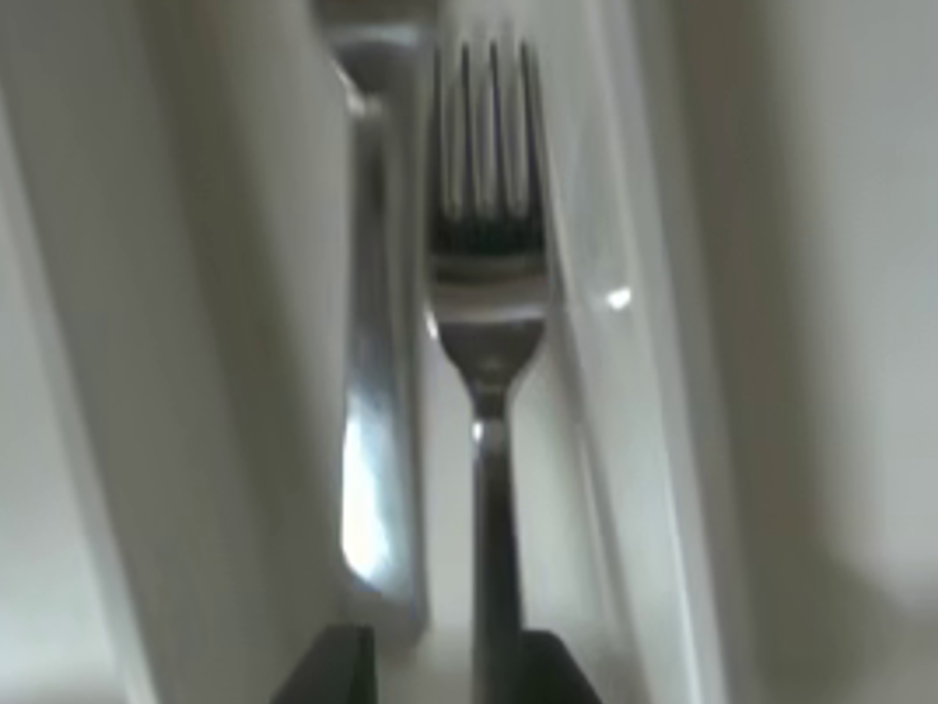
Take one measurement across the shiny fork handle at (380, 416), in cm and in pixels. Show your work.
Actual size ≈ 11.7 cm
Edges: (376, 96), (384, 636)
Size in pixels = √((384 - 376)² + (636 - 96)²) = 540 px
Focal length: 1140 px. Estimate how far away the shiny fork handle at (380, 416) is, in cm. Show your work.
Distance from the camera = focal length · actual size / size in pixels = 1140 · 11.7 / 540 = 24.7 cm
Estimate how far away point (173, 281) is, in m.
0.232
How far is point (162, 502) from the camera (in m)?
0.218
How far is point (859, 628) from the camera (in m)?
0.245
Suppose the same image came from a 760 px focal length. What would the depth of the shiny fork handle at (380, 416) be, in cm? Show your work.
Distance from the camera = focal length · actual size / size in pixels = 760 · 11.7 / 540 = 16.5 cm
